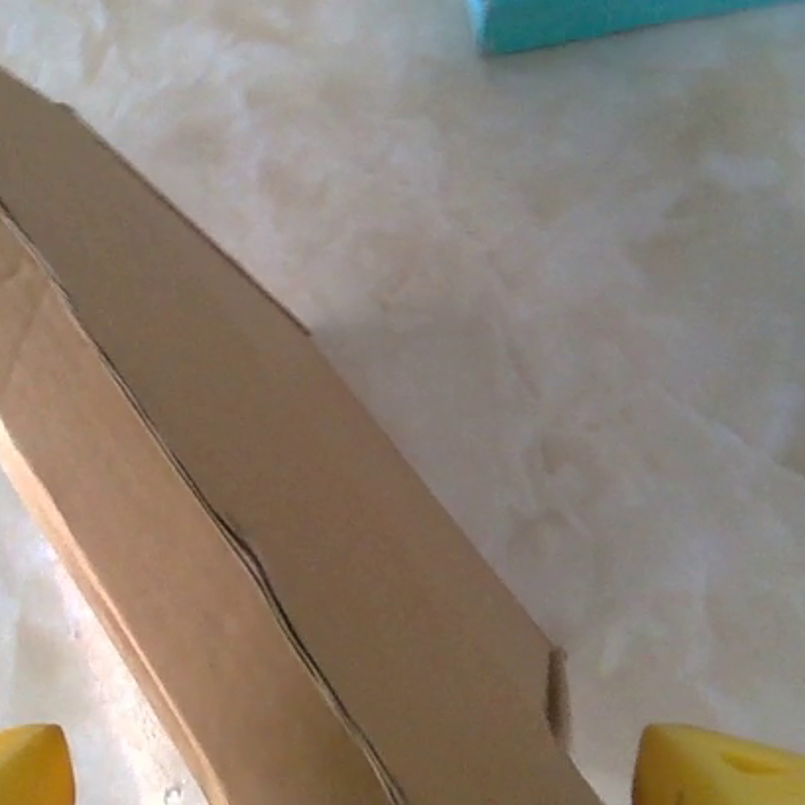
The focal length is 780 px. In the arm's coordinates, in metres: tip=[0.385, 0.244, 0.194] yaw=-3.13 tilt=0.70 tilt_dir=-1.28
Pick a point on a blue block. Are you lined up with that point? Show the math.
Blue block: pixel (510, 20)
Going straight down, the gripper lands at: (466, 685)
Offset right in the image ≈ 0.026 m
Offset up in the image ≈ 0.239 m
Image right, in the arm's axes = (cos(yaw), sin(yaw)) = (cos(-3.13), sin(-3.13)) = (-1.000, -0.012)
Image up, in the arm's axes = (-sin(yaw), cos(yaw)) = (0.012, -1.000)
Move = offset right × image right + offset up × image up = 0.026 × (-1.000, -0.012) + 0.239 × (0.012, -1.000) = (-0.023, -0.239) m
New position = tip + move = (0.385, 0.244) + (-0.023, -0.239) = (0.362, 0.005) m
Distance to move = √((-0.023)² + (-0.239)²) = 0.240 m
Lined up (within 0.02 m)? 0.240 ≥ 0.02, so no
